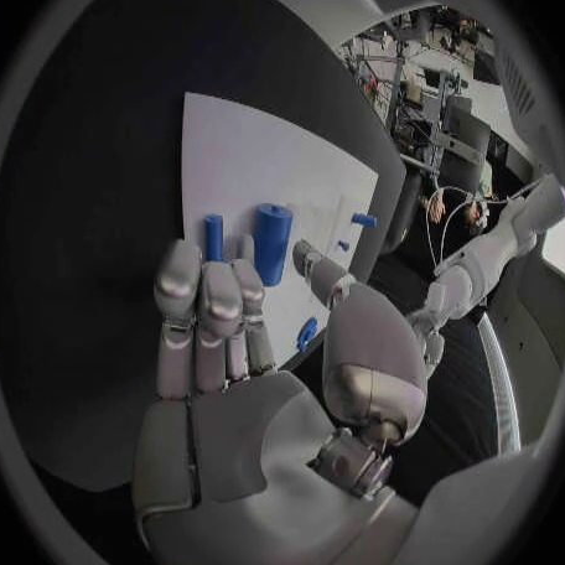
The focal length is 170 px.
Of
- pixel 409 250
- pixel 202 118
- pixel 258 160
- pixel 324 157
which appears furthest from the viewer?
pixel 409 250

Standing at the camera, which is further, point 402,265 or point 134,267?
point 402,265

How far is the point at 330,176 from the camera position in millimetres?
212

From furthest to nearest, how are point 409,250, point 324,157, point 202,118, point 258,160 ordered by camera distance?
1. point 409,250
2. point 324,157
3. point 258,160
4. point 202,118

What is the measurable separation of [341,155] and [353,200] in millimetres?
94

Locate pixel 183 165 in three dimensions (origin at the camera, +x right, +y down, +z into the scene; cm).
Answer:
(-7.2, -6.8, 9.7)

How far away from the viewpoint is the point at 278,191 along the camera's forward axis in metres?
0.17

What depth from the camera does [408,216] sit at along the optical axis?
1.21m

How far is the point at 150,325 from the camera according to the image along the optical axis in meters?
0.13

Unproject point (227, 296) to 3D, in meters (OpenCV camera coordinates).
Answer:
(-0.024, 0.005, 0.069)

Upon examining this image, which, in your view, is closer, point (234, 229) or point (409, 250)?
point (234, 229)

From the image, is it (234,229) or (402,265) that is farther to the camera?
(402,265)

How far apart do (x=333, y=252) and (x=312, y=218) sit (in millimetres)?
105

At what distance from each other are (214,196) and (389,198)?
1.896ft

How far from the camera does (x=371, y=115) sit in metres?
0.21

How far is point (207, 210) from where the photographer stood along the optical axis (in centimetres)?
12.6

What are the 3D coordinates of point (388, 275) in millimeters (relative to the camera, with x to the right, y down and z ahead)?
(1515, -70, 2116)

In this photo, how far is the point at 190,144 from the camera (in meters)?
0.09

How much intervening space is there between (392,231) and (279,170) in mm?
1553

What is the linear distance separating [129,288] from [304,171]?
0.20 m

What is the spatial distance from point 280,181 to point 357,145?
17.3 centimetres

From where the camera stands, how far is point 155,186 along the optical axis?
0.09 metres

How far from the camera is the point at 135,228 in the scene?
0.308 ft
